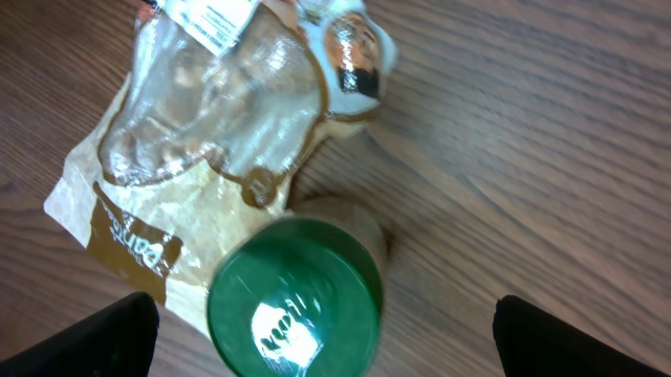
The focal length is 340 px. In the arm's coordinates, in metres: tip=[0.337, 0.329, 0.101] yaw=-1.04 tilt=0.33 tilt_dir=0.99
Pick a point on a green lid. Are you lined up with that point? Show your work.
Green lid: pixel (295, 300)
Going straight down, the gripper lands at: (342, 280)
Offset right in the image ≈ -0.016 m
Offset up in the image ≈ -0.008 m
Image right, in the arm's axes = (cos(yaw), sin(yaw)) = (cos(-1.04), sin(-1.04)) = (0.506, -0.862)
Image up, in the arm's axes = (-sin(yaw), cos(yaw)) = (0.862, 0.506)
Move = offset right × image right + offset up × image up = -0.016 × (0.506, -0.862) + (-0.008) × (0.862, 0.506) = (-0.015, 0.010) m
Target = tip + move = (0.337, 0.329) + (-0.015, 0.010) = (0.322, 0.339) m
Distance to move = √((-0.015)² + 0.010²) = 0.018 m
Lined up (within 0.02 m)? 0.018 < 0.02, so yes
